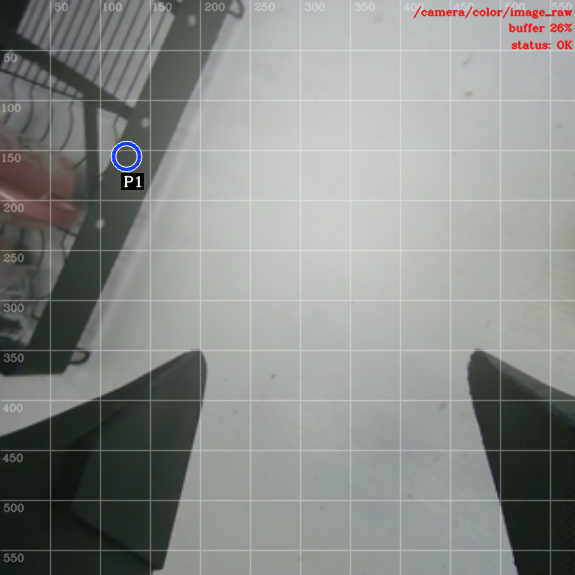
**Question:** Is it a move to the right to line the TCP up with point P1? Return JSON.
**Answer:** {"value": false}

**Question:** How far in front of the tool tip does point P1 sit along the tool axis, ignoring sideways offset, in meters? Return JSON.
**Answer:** {"value_m": 0.257}

